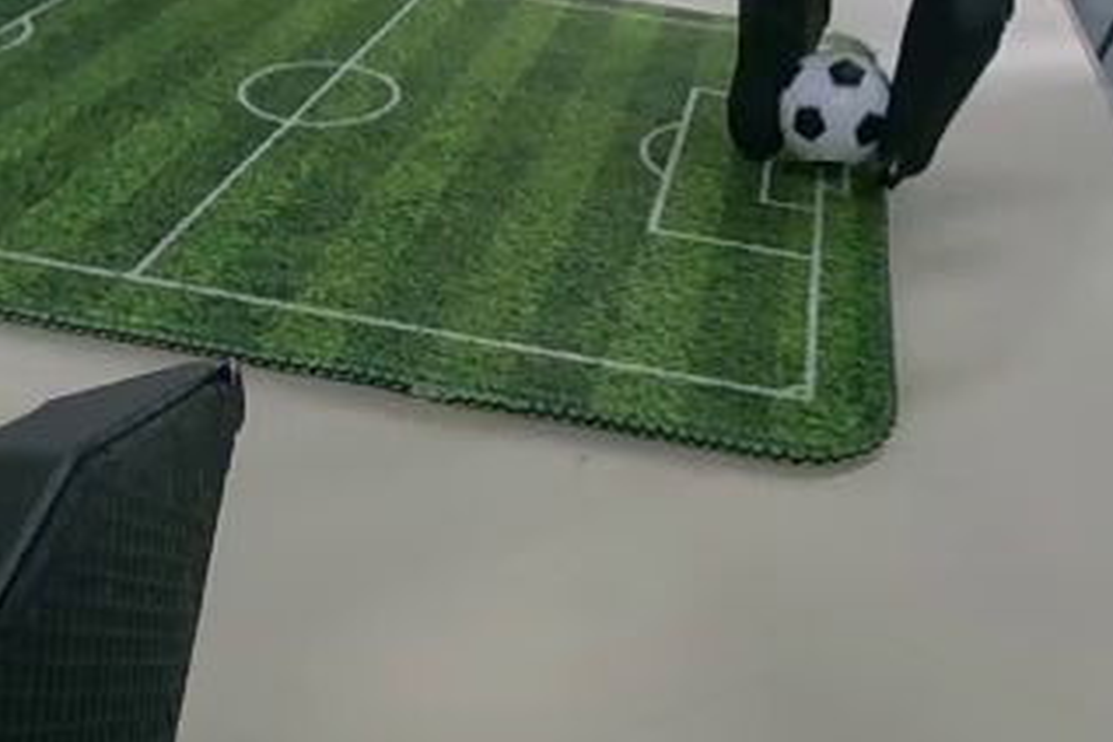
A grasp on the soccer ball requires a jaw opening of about 2.1 centimeters.
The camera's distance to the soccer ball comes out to 27.7 centimeters.
